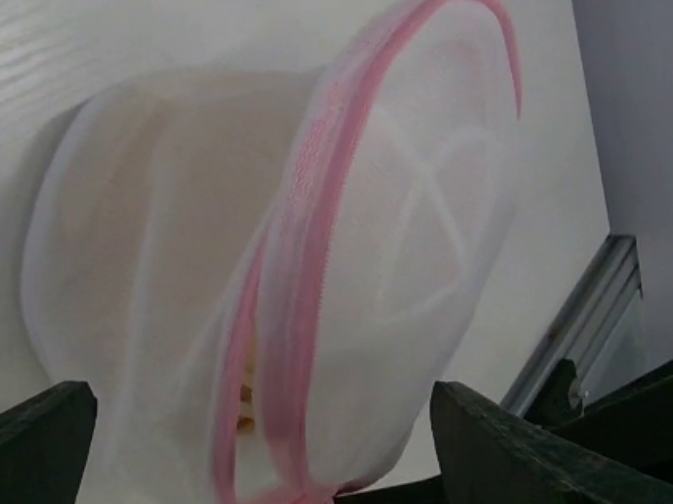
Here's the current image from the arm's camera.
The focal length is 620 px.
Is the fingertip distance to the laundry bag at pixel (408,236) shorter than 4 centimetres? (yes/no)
No.
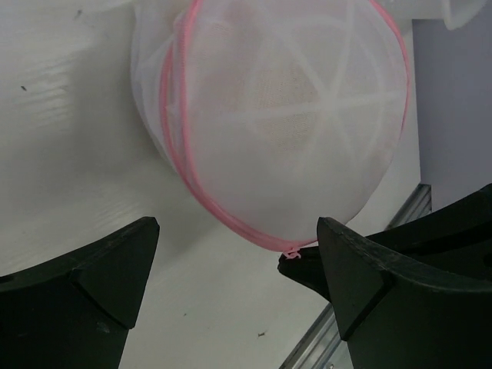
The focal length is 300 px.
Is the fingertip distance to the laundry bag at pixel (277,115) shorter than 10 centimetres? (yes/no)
Yes.
